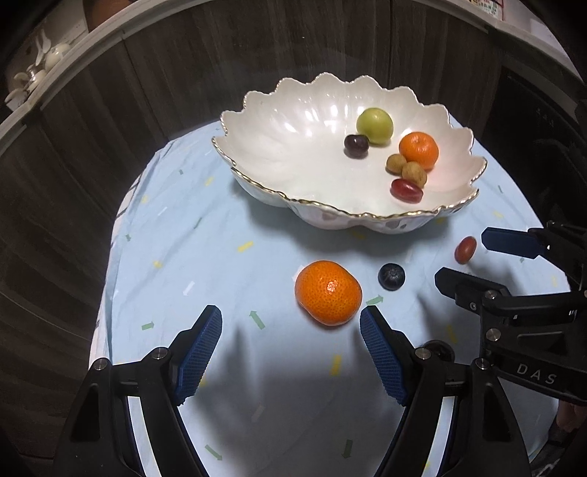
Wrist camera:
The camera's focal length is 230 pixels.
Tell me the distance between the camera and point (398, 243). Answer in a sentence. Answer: Seen from the camera, point (398, 243) lies at a depth of 18.3 cm.
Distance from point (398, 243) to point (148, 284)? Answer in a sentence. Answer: Measured in 3D, the distance from point (148, 284) to point (398, 243) is 23.5 cm.
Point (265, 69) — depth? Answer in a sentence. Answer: From the viewpoint of this photo, point (265, 69) is 37.8 cm away.
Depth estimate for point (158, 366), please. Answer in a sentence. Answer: Point (158, 366) lies at roughly 6.3 cm from the camera.
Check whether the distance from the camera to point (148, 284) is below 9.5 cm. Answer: no
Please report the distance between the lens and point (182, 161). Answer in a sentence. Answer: The distance from the camera to point (182, 161) comes out to 28.6 cm.
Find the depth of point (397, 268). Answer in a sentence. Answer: The estimated depth of point (397, 268) from the camera is 16.1 cm.
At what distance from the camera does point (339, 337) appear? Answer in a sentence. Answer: The camera sees point (339, 337) at a depth of 14.9 cm.
